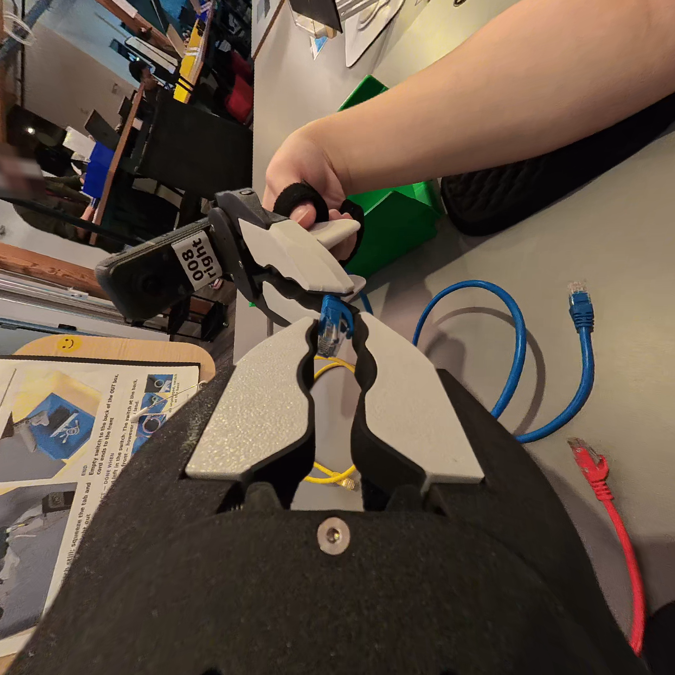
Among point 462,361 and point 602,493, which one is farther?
point 462,361

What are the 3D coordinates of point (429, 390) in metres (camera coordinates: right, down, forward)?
(0.028, 0.016, 0.086)

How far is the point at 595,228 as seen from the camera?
23.6 centimetres

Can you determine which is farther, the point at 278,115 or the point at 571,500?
the point at 278,115

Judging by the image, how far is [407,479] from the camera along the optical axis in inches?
2.53

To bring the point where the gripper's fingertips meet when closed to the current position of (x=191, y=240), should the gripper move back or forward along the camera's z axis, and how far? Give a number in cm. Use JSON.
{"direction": "forward", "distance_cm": 6.9}

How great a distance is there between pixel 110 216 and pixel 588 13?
280.6cm

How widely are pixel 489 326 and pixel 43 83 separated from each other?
820.9cm

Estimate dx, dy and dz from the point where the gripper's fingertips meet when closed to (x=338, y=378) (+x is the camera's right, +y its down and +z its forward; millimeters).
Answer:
(3, 68, 267)

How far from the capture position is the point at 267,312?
8.65 inches

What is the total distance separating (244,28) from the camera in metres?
4.787

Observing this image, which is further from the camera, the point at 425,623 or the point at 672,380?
the point at 672,380

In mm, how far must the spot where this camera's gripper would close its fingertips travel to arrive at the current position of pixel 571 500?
223

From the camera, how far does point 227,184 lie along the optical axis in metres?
1.309

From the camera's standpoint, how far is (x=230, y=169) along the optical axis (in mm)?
1328

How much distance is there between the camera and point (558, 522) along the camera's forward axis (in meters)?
0.055

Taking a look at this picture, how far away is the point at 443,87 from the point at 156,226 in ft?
9.532

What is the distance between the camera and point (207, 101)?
11.642 feet

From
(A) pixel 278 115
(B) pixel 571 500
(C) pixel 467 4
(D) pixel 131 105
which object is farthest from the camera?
(D) pixel 131 105

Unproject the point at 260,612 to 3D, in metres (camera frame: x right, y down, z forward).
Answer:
(-0.011, 0.040, 0.041)

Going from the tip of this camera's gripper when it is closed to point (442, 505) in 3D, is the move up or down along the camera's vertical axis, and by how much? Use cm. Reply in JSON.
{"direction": "down", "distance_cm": 4.3}

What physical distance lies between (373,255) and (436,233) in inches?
3.16

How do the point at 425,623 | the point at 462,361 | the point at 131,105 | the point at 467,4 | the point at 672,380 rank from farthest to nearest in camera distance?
the point at 131,105
the point at 467,4
the point at 462,361
the point at 672,380
the point at 425,623

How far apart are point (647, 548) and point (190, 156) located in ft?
5.460

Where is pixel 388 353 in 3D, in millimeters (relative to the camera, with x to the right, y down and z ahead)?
(18, 6, 102)

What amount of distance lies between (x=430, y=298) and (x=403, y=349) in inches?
9.84

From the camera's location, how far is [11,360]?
34.7 cm
